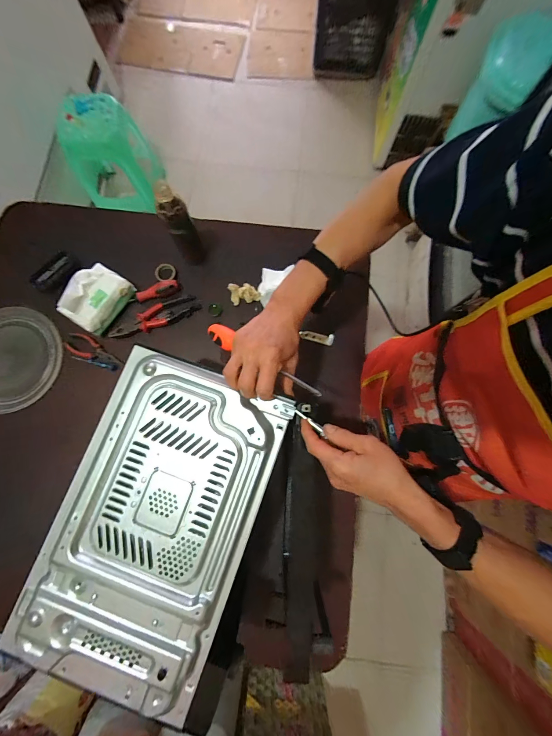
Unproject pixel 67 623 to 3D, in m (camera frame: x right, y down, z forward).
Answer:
(-0.267, 0.327, 0.363)

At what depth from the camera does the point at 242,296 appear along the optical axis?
67.5cm

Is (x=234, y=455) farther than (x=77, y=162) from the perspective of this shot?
No

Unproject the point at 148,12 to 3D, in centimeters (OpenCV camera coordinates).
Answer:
(-79.2, -220.3, 175.9)

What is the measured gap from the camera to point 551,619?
0.867 ft

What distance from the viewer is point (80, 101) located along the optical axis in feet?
3.727

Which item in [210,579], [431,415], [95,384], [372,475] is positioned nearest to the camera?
[372,475]

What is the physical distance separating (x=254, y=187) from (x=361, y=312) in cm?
141.5

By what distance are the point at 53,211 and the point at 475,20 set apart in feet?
5.145

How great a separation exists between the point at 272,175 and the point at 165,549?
1.878 meters

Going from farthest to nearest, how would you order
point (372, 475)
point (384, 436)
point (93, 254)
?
point (93, 254)
point (384, 436)
point (372, 475)

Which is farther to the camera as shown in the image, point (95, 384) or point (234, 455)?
point (95, 384)

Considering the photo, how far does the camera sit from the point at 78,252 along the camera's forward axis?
77.7 centimetres

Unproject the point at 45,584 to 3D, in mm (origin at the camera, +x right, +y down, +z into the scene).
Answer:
(-301, 283, 370)

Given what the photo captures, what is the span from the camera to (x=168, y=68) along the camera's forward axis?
168.5 centimetres

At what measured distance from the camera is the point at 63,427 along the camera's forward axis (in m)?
0.863

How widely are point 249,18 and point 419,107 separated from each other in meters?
1.376

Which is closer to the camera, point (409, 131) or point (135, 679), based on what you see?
point (135, 679)

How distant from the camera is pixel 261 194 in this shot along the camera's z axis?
169.8cm

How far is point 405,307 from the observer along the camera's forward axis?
1414 mm

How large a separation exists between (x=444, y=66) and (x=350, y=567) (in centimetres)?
181.6

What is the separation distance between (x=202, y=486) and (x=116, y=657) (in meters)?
0.226

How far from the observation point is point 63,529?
1.239ft
